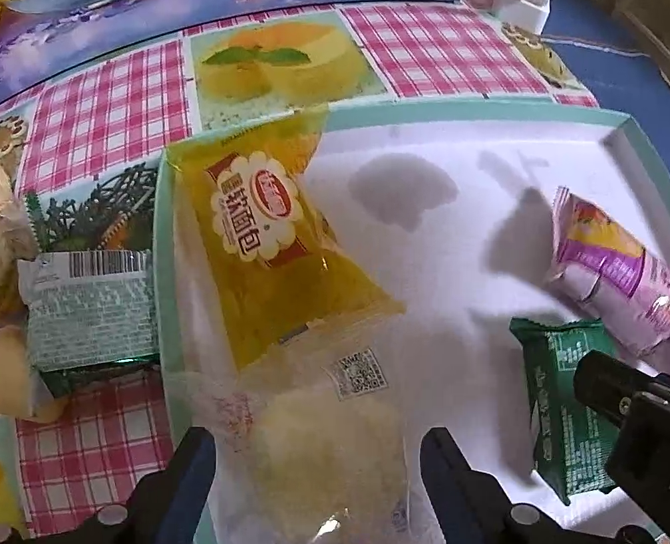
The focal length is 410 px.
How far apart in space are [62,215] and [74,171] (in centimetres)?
3.2

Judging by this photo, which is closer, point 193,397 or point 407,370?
point 193,397

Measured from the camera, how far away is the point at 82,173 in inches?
8.15

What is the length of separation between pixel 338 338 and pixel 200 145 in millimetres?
105

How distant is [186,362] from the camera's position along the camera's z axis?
0.143 metres

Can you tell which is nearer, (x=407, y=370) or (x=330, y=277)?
(x=330, y=277)

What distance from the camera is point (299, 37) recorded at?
0.260m

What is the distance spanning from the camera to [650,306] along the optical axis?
0.144 m

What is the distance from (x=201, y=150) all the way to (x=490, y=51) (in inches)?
9.37

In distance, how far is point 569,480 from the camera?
123 millimetres

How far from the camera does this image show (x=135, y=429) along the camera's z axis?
0.152 m

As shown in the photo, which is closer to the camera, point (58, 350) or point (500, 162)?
point (58, 350)

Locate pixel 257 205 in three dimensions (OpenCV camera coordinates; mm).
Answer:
(-27, -24, 140)

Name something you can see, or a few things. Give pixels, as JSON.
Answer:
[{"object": "clear-wrapped bun", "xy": [327, 466]}]

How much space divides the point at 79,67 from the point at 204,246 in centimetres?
24.7

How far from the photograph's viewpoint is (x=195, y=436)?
0.316ft

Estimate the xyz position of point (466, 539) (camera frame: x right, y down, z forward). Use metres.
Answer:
(0.029, 0.055, 0.070)

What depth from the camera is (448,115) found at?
0.676 ft
